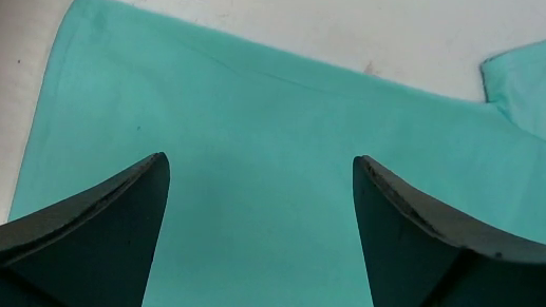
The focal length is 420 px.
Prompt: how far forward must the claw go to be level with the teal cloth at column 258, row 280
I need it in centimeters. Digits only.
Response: 2

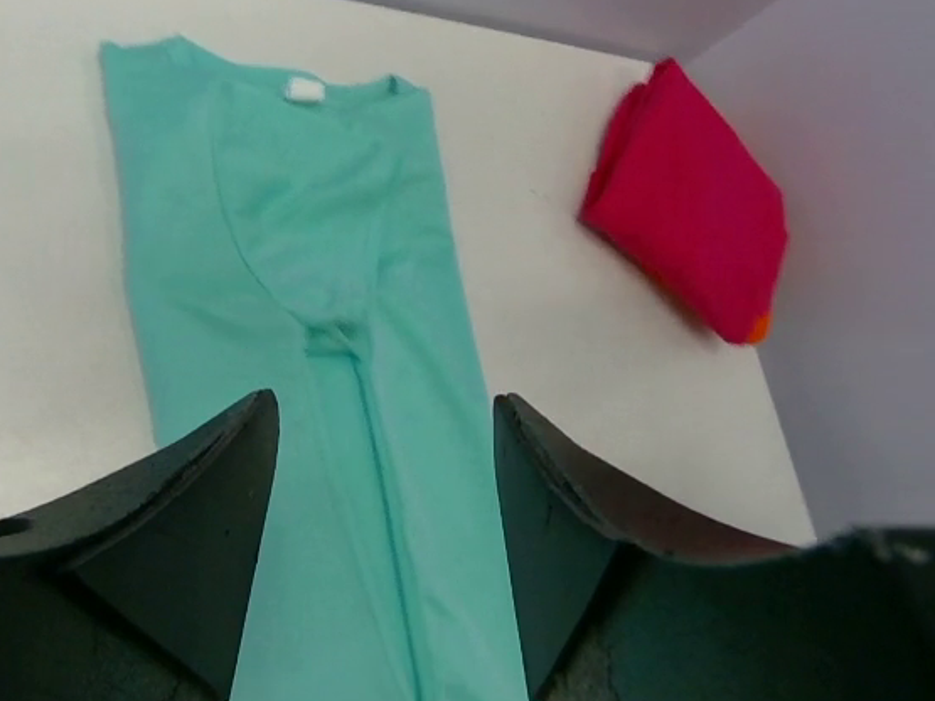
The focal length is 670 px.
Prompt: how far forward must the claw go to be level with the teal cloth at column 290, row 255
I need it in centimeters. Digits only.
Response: 24

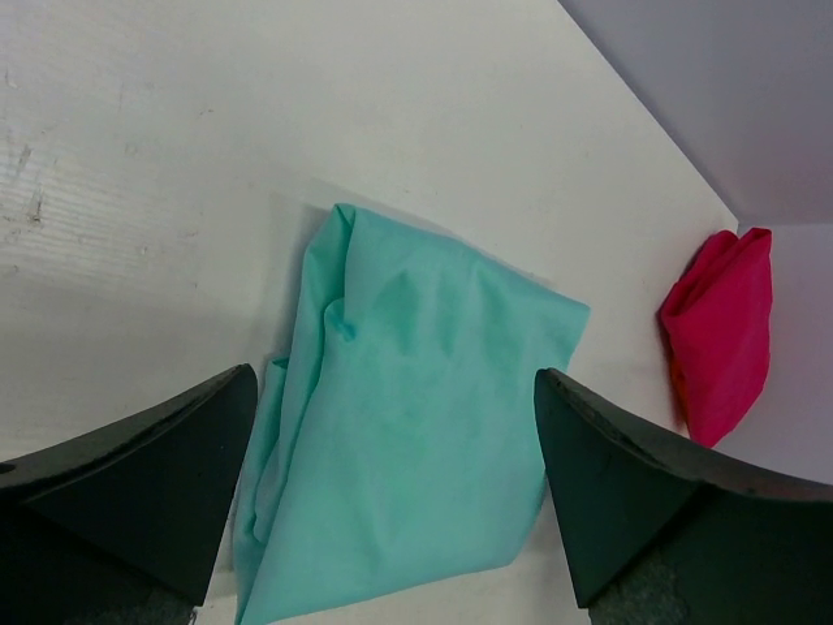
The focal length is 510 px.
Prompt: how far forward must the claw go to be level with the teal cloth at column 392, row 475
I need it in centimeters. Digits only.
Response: 4

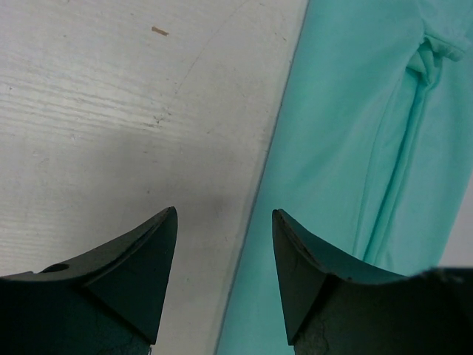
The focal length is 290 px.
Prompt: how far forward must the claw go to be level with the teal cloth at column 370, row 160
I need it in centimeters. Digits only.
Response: 10

